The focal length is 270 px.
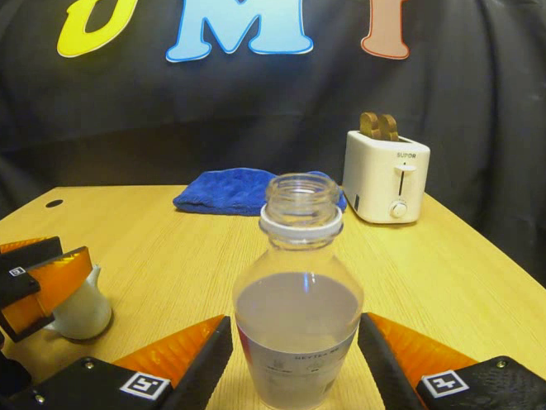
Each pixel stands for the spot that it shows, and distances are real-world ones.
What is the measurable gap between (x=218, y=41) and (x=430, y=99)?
0.53 metres

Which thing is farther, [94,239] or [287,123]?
[287,123]

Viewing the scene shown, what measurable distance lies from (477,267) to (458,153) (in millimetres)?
396

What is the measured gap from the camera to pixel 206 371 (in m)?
0.10

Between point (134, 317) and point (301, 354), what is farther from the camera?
point (134, 317)

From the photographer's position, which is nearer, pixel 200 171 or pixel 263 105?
pixel 263 105

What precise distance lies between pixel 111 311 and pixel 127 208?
1.078ft

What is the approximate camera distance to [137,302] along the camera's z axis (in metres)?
0.26

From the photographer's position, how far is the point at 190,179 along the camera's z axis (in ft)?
2.00

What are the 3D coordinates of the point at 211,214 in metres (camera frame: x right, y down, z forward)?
(-0.113, 0.020, 0.478)

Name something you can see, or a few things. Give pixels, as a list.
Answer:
- upright water bottle (298,300)

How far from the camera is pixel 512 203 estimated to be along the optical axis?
1.443 feet

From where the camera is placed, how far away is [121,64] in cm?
49.0

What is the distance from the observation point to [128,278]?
0.972 ft

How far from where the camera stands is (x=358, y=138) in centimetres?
43.9

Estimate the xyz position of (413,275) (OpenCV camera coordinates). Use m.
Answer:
(0.177, 0.102, 0.289)

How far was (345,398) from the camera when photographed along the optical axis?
5.87 inches

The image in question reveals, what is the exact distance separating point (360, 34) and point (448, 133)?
1.144 ft
